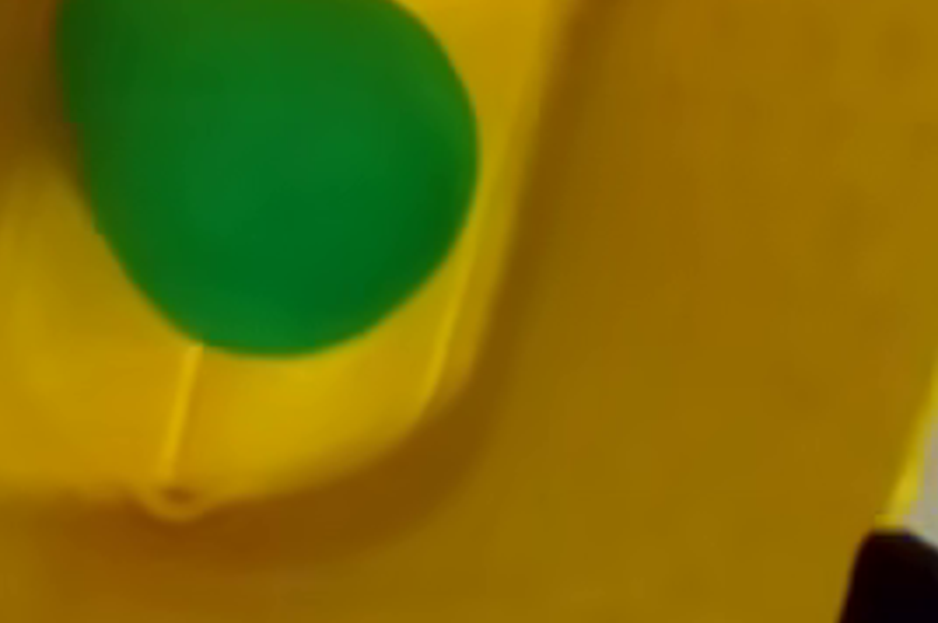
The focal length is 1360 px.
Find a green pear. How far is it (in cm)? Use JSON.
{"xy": [257, 134], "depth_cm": 20.5}
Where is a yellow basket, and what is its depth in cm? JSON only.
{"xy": [740, 271], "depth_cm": 22.9}
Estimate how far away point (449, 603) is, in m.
0.25
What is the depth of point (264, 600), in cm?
26.0
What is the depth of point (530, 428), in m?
0.27
